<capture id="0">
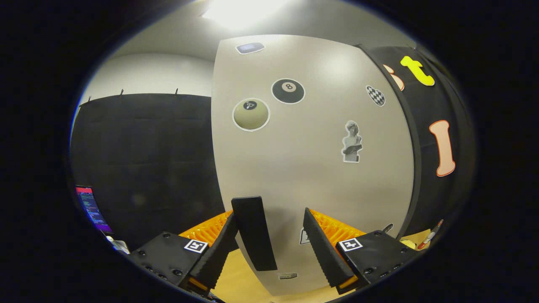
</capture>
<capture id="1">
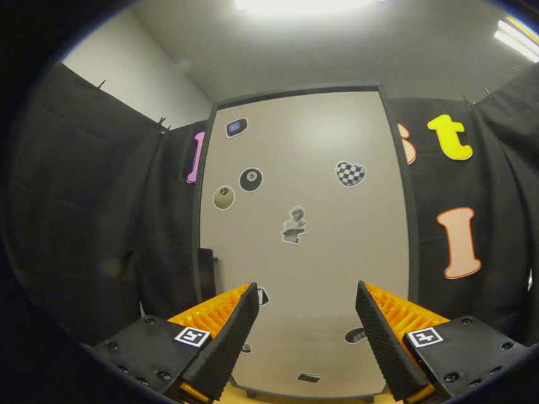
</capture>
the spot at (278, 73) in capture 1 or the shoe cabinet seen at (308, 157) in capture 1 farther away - The spot at (278, 73) in capture 1
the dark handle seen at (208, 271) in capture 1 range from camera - 0.330 metres
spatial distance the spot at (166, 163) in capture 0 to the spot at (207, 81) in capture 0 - 1.179 metres
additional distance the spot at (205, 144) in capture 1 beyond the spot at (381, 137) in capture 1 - 0.124 metres
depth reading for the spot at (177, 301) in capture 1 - 0.837 metres
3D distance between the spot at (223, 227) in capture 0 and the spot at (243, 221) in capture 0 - 0.033 metres
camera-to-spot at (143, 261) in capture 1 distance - 0.934 metres
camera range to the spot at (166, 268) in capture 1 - 0.902 metres
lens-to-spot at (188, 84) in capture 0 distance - 1.044 metres
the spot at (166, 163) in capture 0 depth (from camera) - 0.699 metres
